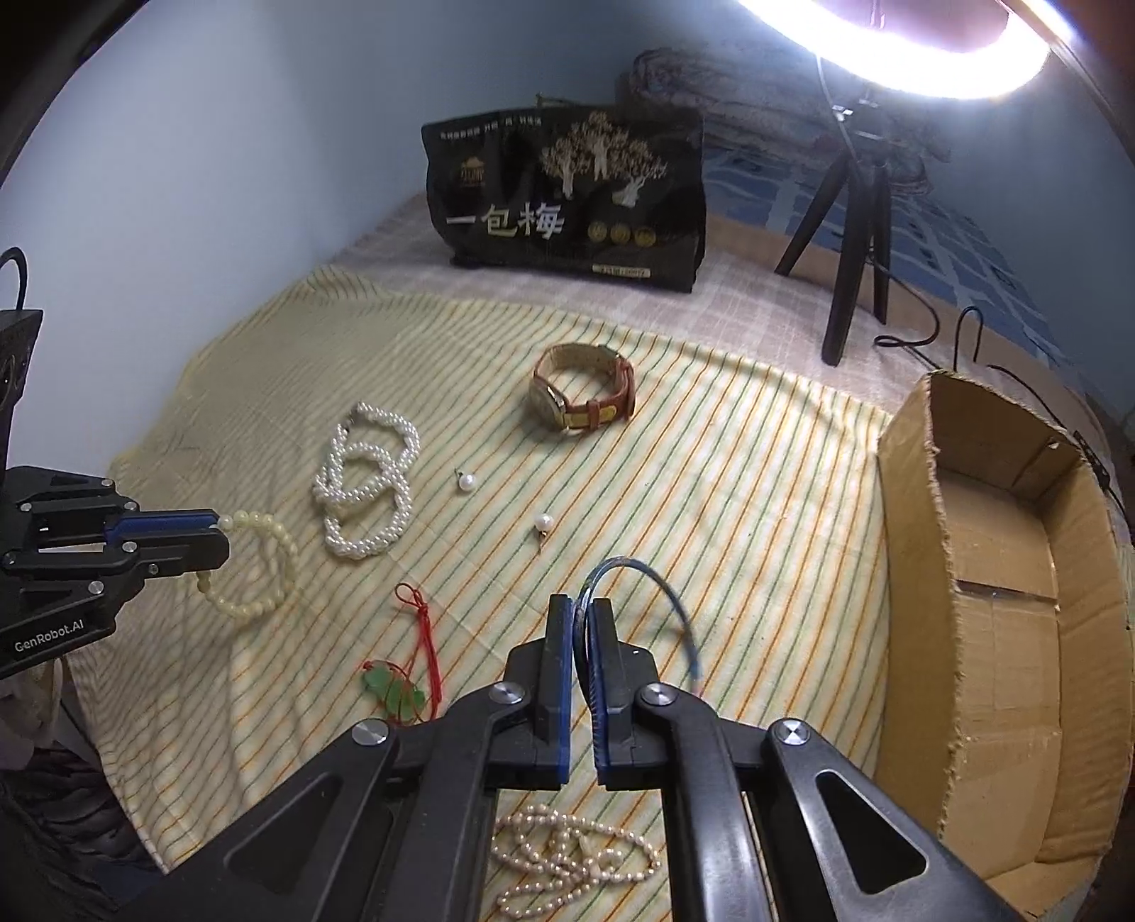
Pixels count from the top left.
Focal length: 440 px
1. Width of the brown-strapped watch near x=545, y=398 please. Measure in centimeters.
Best guess: 5.7 cm.
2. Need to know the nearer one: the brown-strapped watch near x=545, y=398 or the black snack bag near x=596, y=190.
the brown-strapped watch
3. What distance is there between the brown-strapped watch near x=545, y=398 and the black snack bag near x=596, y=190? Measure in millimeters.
I get 187 mm.
